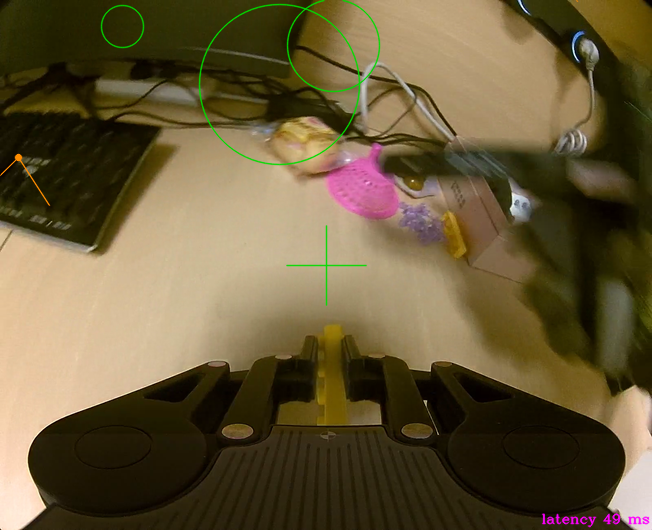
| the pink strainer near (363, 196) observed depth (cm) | 29.9 |
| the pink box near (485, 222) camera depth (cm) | 30.1 |
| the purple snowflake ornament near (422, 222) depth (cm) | 32.7 |
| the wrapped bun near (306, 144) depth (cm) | 28.8 |
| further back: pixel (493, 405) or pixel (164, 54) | pixel (164, 54) |
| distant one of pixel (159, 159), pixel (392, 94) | pixel (392, 94) |
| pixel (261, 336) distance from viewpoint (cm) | 19.4 |
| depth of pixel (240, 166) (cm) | 29.0 |
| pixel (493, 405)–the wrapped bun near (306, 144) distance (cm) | 28.2 |
